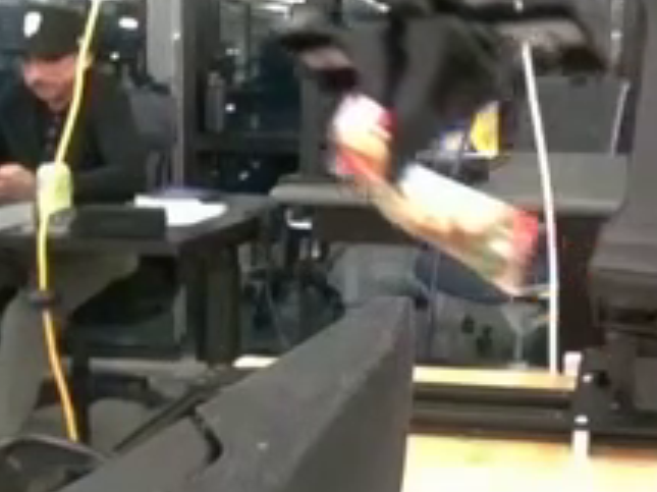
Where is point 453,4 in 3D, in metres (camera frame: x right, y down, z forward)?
(0.060, -0.114, 0.460)

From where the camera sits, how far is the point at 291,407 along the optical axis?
80 mm

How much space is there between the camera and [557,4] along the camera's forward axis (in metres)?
0.45

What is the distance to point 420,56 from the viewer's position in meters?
0.46

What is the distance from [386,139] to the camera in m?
0.47

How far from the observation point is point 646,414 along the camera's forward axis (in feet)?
2.58

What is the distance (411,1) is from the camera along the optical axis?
469 mm

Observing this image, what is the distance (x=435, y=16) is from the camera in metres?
0.47

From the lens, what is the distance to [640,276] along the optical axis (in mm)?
717

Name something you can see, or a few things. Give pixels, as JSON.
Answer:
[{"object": "table", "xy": [484, 414]}]

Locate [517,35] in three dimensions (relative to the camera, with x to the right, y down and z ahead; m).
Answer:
(0.091, -0.102, 0.464)
